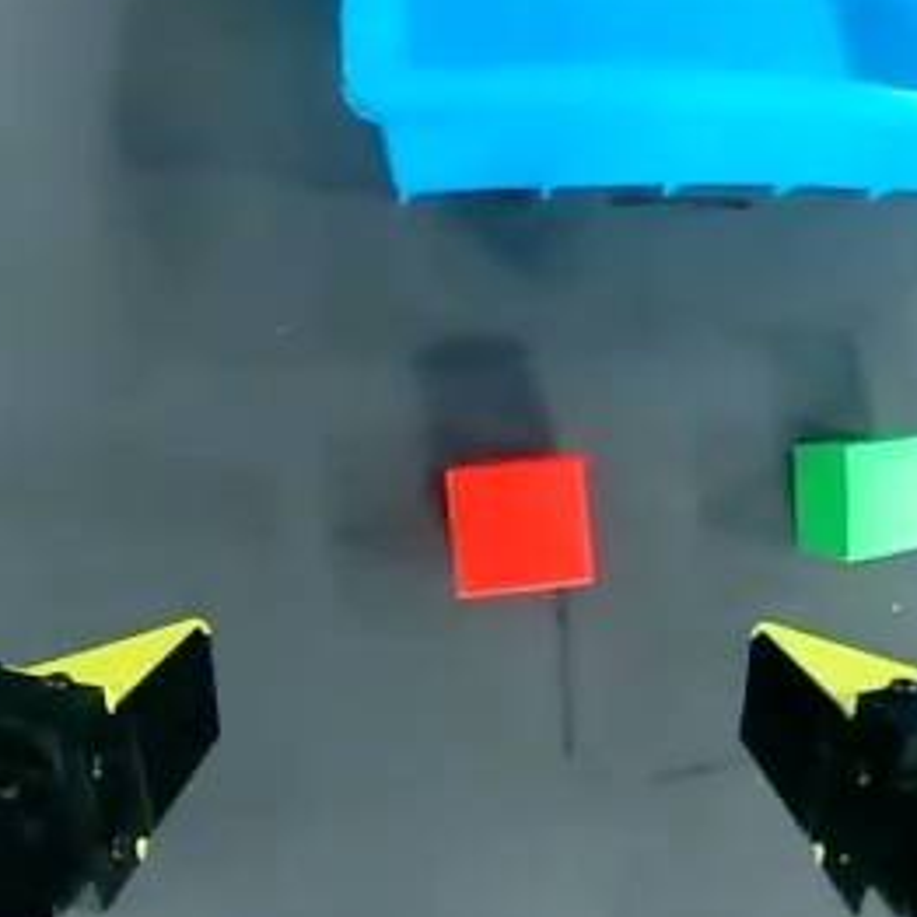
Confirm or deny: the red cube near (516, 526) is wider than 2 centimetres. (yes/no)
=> yes
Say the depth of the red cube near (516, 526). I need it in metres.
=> About 0.158 metres from the camera.
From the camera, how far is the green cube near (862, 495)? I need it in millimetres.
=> Close to 160 millimetres.
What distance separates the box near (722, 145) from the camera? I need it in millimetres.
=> 158 millimetres, roughly.
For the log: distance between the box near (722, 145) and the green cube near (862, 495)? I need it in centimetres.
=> Approximately 9.0 centimetres.
